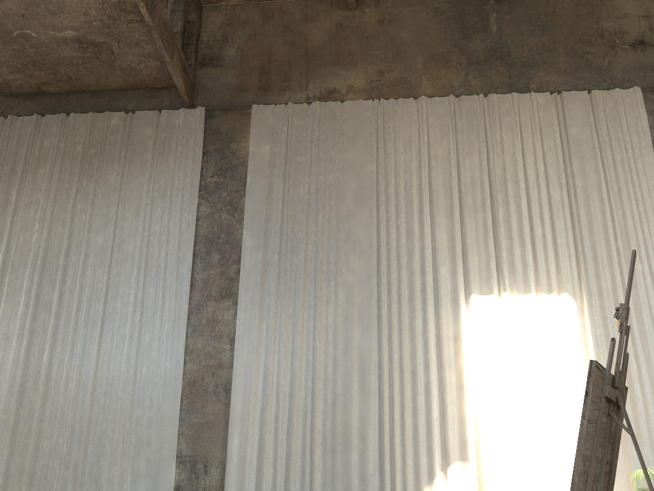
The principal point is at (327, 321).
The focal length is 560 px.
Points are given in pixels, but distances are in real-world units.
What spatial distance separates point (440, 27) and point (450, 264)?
18.1ft

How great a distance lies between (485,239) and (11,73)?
1023 cm

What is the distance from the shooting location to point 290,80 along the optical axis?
11838 millimetres

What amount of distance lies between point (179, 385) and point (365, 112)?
21.1 ft

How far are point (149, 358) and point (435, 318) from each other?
5139 millimetres

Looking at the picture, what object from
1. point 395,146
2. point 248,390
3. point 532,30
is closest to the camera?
point 248,390

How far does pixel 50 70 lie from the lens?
1158 cm

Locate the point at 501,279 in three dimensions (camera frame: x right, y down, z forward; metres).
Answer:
(3.08, -0.74, 9.92)

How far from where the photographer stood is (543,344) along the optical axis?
960 centimetres

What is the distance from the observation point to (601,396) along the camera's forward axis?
7.77 feet

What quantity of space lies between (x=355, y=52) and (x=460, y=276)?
5533mm

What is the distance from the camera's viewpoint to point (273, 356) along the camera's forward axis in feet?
32.2

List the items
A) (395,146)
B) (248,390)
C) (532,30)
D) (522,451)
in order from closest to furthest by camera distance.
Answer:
(522,451)
(248,390)
(395,146)
(532,30)

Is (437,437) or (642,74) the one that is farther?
(642,74)

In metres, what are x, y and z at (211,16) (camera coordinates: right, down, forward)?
(-2.57, -6.81, 12.53)

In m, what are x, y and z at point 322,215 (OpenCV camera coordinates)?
(-0.09, -1.99, 10.57)

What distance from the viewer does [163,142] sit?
11445 millimetres

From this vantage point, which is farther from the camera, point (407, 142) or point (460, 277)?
point (407, 142)

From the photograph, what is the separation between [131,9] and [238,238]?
14.6 feet

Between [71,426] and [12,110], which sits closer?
[71,426]

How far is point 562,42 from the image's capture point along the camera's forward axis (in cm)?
1158

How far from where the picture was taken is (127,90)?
1209cm

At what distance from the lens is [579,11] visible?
11.8m
